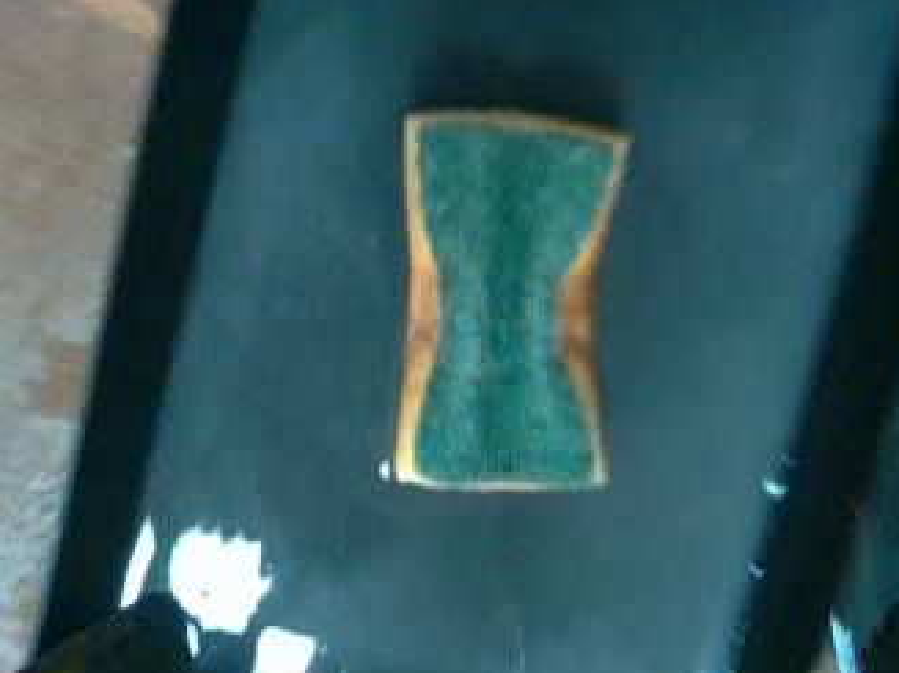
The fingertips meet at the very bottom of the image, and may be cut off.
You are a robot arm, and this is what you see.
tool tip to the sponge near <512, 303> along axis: 13 cm
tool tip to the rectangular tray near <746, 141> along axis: 17 cm
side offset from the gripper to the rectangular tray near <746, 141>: 6 cm to the right
